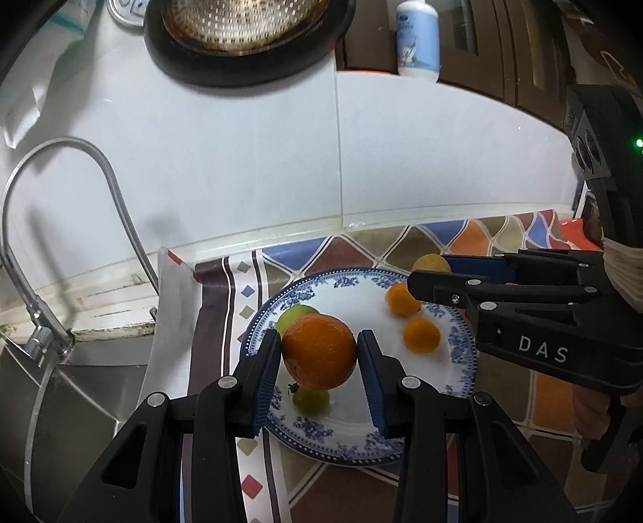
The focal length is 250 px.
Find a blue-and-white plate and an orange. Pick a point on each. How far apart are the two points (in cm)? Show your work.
Blue-and-white plate: at (342, 435), depth ≈ 15.0 cm
Orange: at (318, 345), depth ≈ 10.6 cm
Difference across the image ≈ 8.6 cm
Depth difference = 15.0 - 10.6 = 4.4 cm
Total distance = sqrt(difference across the image^2 + depth difference^2) = sqrt(8.6^2 + 4.4^2) = 9.7 cm
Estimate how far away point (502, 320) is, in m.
0.07
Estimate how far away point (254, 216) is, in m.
0.29
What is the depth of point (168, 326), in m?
0.20
